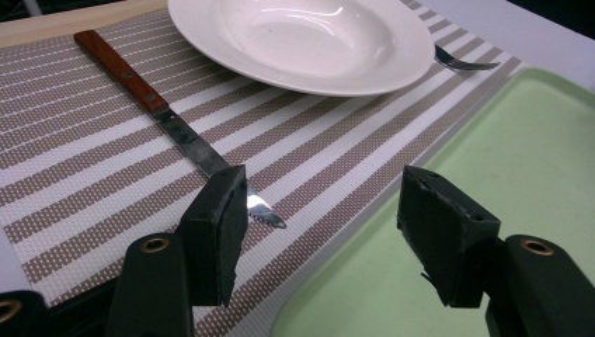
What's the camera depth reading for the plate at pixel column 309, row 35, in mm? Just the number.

271

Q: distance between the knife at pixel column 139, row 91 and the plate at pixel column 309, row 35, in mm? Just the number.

153

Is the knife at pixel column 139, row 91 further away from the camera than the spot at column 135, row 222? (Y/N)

Y

